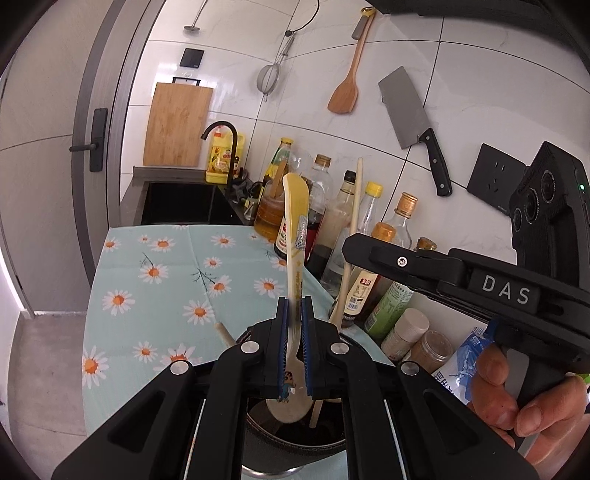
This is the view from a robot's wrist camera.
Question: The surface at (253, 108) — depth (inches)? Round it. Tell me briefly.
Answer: The camera is separated from the surface at (253, 108) by 35 inches.

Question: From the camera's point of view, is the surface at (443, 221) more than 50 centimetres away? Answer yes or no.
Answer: no

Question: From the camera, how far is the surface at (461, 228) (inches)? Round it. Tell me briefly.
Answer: Measured from the camera, the surface at (461, 228) is 12 inches away.

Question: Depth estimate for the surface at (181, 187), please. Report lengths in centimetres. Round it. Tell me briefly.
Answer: In camera coordinates, the surface at (181, 187) has a depth of 86 centimetres.

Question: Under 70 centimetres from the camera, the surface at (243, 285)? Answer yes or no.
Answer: yes

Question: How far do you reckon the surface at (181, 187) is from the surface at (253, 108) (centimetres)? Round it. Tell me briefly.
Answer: From the surface at (181, 187) to the surface at (253, 108) it is 48 centimetres.

